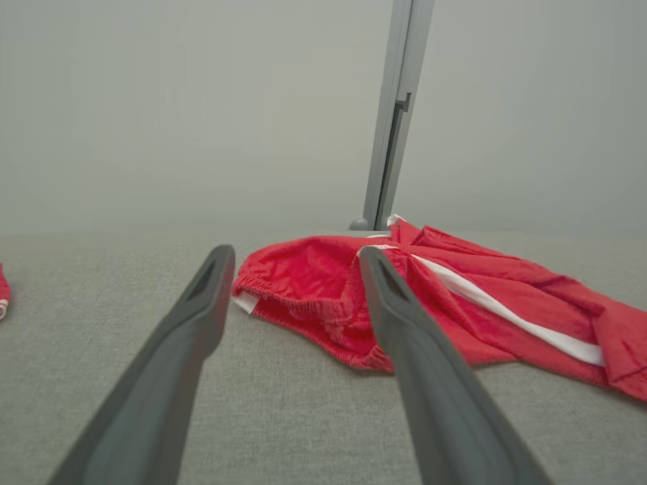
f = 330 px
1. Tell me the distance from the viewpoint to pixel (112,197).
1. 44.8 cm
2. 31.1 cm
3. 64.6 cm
3
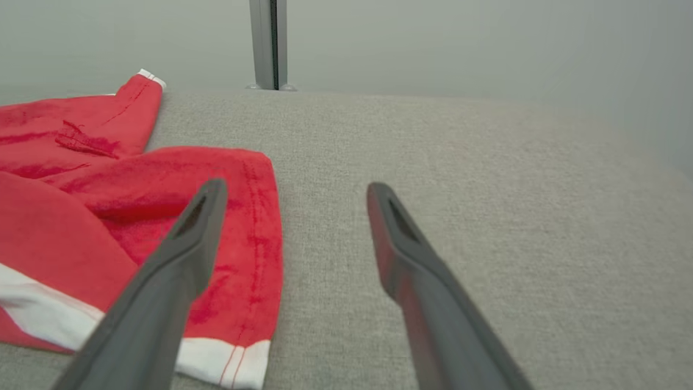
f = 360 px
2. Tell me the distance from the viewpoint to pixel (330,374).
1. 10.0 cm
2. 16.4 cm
2
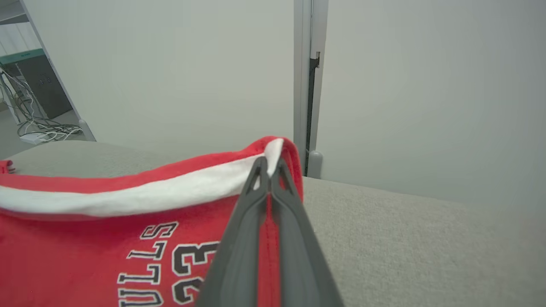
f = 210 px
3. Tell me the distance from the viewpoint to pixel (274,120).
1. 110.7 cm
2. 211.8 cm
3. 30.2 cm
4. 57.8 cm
4
